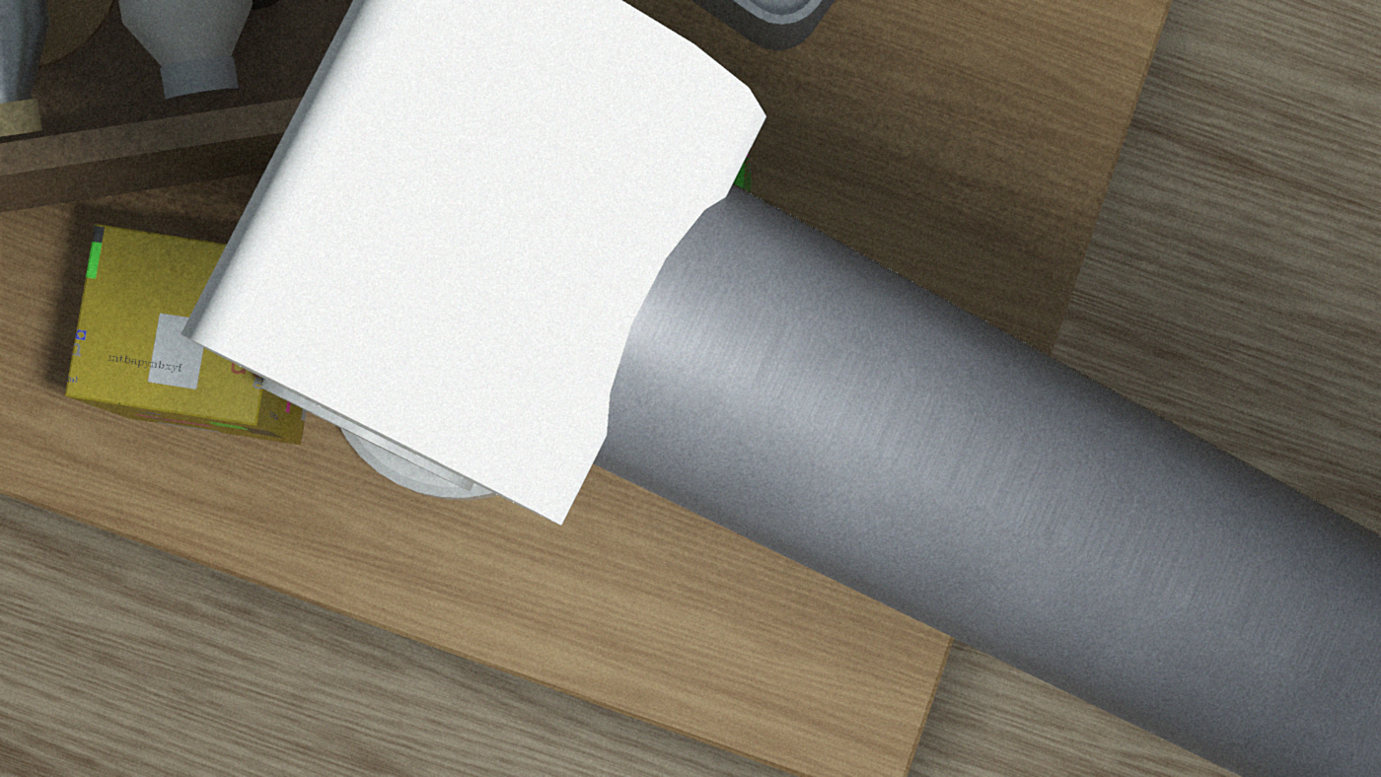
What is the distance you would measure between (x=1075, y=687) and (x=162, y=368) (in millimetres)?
506

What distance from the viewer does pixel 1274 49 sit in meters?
1.76

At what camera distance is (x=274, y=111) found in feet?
3.35

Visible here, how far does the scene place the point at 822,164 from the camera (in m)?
1.09

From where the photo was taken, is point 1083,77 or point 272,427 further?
point 1083,77

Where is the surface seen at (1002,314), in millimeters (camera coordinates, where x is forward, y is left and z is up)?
(1089, -132, 31)

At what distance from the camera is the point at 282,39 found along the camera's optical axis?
1095 mm

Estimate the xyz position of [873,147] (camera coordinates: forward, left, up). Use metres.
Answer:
(1.095, -0.078, 0.103)

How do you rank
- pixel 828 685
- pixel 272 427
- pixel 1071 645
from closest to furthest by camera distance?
pixel 1071 645, pixel 272 427, pixel 828 685

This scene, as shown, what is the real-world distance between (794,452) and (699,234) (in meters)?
0.05

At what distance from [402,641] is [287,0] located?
2.331 ft

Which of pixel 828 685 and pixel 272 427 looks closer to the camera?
pixel 272 427

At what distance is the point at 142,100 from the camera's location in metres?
1.09

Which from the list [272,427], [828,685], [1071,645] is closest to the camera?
[1071,645]

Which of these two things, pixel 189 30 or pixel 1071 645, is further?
pixel 189 30

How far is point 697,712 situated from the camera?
107.4 cm

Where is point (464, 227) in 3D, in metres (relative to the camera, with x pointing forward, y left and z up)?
(0.464, 0.041, 0.029)

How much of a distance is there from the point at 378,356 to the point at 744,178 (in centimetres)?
55.3

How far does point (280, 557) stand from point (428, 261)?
635mm

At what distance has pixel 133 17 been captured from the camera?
1035mm

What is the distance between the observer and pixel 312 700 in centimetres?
172.0

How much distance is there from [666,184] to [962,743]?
1282mm

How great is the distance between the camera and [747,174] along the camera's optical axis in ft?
3.30
